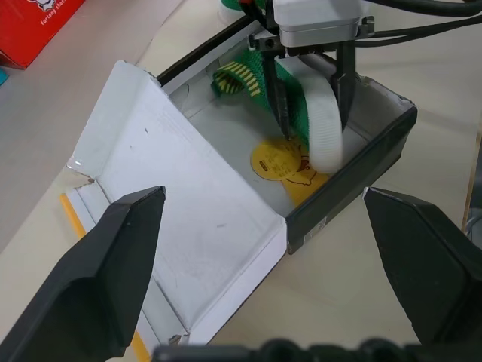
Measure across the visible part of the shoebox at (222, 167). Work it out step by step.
Actual size ~ 20.5 cm
Opposite edges: (123, 62), (299, 247)
Size in the image = sqrt((299 - 123)**2 + (247 - 62)**2) = 255 px
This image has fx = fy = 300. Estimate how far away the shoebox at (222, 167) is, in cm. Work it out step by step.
Distance = focal length * actual size / size in the image = 300 * 20.5 / 255 = 24.1 cm
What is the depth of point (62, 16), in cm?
41.7
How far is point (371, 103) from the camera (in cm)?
23.1
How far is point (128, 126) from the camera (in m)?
0.270
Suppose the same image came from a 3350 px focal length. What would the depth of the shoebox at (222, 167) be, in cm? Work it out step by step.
Distance = focal length * actual size / size in the image = 3350 * 20.5 / 255 = 269.3 cm
